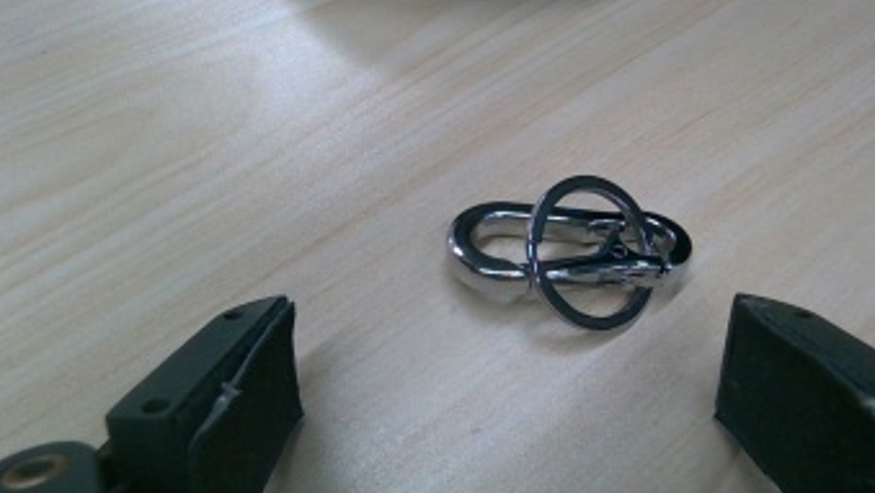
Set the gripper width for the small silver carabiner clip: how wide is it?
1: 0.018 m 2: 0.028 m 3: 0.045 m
2
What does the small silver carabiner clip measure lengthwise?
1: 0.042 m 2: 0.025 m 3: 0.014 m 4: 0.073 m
1
